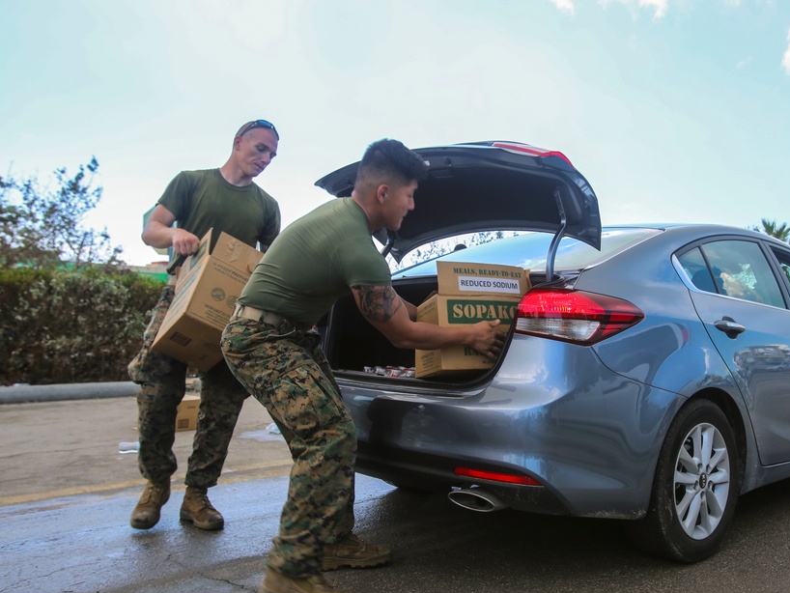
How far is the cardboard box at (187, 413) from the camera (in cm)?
635.5
